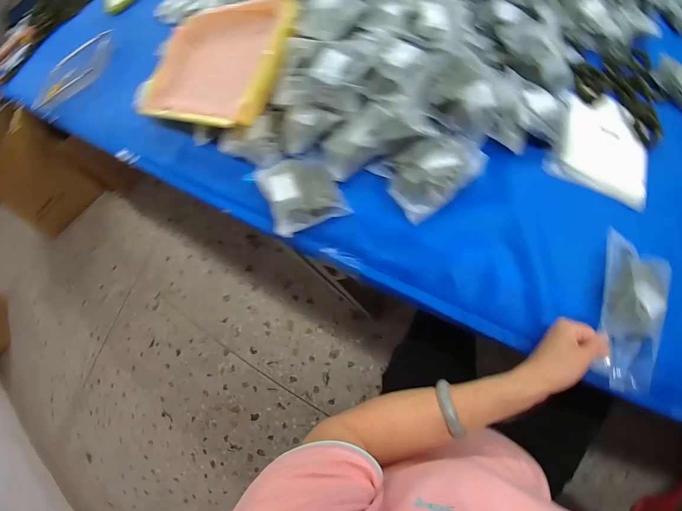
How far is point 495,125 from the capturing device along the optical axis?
1.473 feet

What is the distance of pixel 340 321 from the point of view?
121.9cm

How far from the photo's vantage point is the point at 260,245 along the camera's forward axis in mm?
1407

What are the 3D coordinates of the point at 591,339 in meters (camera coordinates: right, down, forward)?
(0.274, 0.096, 0.321)

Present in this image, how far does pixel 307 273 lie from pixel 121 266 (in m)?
1.00

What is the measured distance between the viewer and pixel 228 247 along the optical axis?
4.764 ft

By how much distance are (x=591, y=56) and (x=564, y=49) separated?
5.28 inches

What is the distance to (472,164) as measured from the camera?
0.44 meters

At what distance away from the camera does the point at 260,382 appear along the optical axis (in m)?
1.22

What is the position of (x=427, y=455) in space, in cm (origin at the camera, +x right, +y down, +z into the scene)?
(9.2, 20.7, 32.9)

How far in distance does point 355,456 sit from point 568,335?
9.76 inches

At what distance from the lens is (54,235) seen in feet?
6.10

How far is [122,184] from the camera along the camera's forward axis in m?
1.59

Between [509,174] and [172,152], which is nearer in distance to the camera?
[509,174]

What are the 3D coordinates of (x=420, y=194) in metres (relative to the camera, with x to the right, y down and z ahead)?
(0.099, -0.075, 0.443)

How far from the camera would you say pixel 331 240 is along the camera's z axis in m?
0.49

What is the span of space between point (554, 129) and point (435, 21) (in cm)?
21.9

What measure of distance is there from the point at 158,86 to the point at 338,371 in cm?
99.2

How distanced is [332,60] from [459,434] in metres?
0.48
